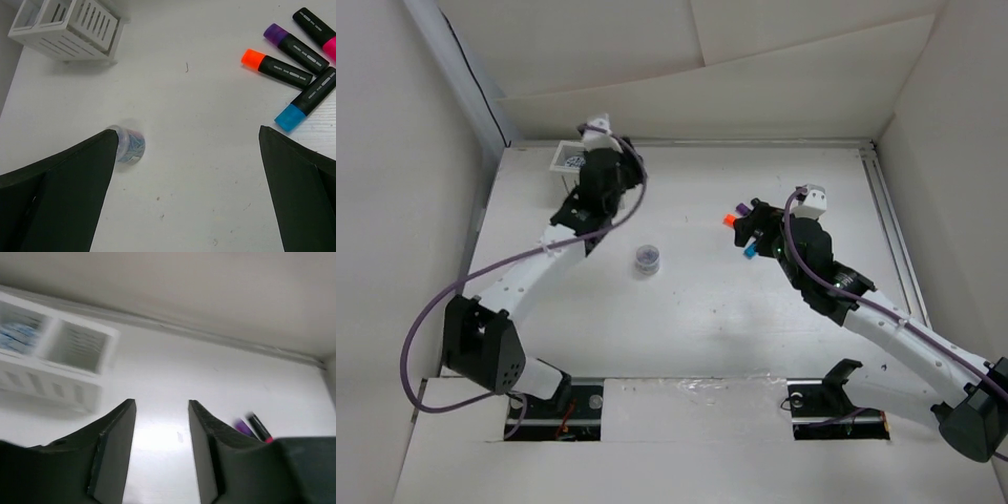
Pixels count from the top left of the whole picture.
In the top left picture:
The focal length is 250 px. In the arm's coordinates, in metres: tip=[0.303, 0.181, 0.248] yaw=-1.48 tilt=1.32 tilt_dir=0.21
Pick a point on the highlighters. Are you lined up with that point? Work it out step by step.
Highlighters: at (299, 108)
Spot straight below the gripper: (268, 177)
Error right in the picture ≈ 0.054 m
Error up in the picture ≈ 0.079 m
Picture right, in the arm's axes = (cos(yaw), sin(yaw)) = (cos(-1.48), sin(-1.48)) = (0.091, -0.996)
Picture up, in the arm's axes = (-sin(yaw), cos(yaw)) = (0.996, 0.091)
Move = error right · picture right + error up · picture up = 0.054 · (0.091, -0.996) + 0.079 · (0.996, 0.091) = (0.084, -0.047) m
New position = tip + move = (0.303, 0.181) + (0.084, -0.047) = (0.387, 0.134) m
Length of the move = √(0.084² + (-0.047)²) = 0.096 m
Lined up (within 0.02 m)? 0.096 ≥ 0.02, so no
